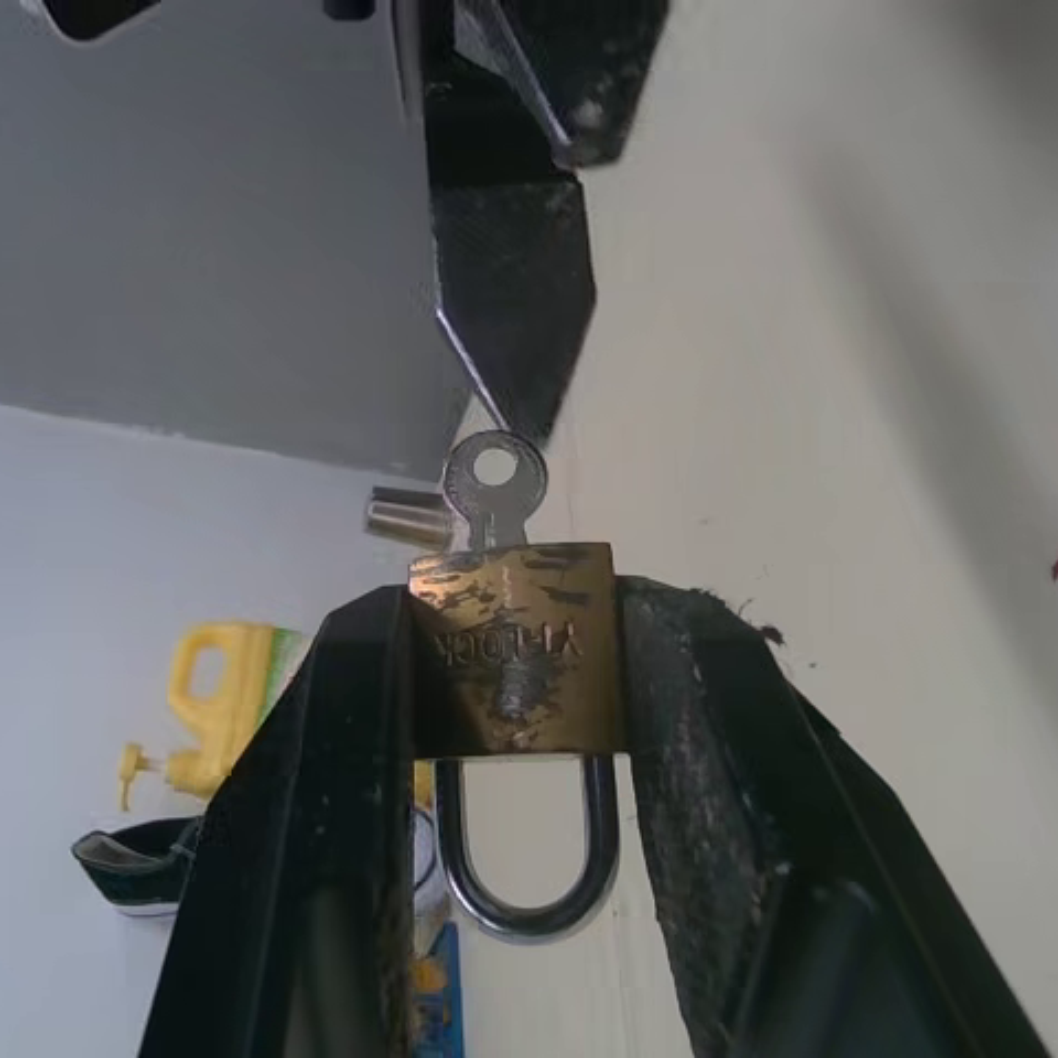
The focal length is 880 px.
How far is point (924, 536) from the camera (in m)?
0.205
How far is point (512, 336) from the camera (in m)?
0.118
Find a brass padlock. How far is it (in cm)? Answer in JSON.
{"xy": [519, 622], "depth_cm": 9.3}
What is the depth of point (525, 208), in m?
0.119
